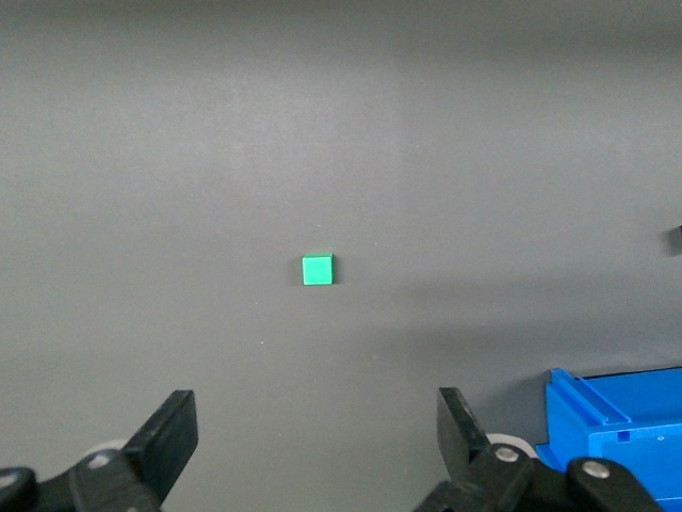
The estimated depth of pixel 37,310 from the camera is 58.8 centimeters.
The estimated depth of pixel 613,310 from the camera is 56.2 centimeters.
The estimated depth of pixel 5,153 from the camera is 55.3 centimeters.
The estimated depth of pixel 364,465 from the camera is 61.1 centimeters.
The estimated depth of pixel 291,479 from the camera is 61.9 centimeters.
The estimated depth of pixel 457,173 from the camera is 54.0 centimeters.
